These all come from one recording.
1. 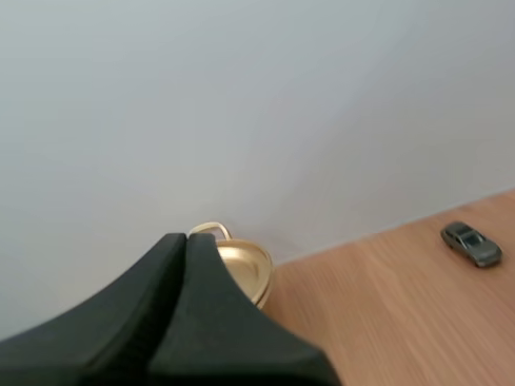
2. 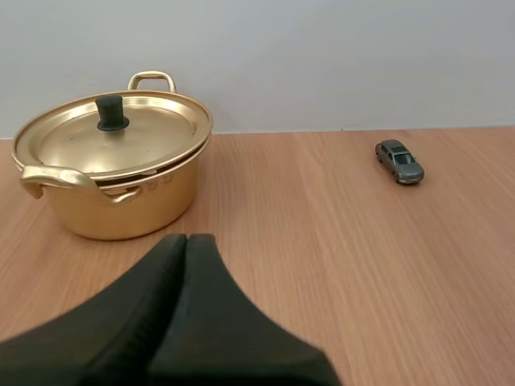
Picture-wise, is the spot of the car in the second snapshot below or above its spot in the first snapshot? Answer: above
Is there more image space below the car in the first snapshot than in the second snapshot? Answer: no
